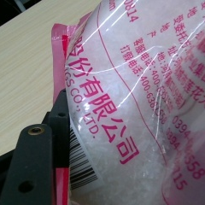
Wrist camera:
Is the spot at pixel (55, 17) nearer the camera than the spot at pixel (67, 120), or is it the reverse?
spot at pixel (67, 120)
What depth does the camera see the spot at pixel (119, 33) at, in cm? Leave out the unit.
9
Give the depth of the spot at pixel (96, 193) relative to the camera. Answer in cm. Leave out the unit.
8
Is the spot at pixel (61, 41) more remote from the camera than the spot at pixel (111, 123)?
Yes
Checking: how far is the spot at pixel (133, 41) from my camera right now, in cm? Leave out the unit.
9
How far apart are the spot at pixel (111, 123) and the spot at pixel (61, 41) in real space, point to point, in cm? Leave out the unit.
8
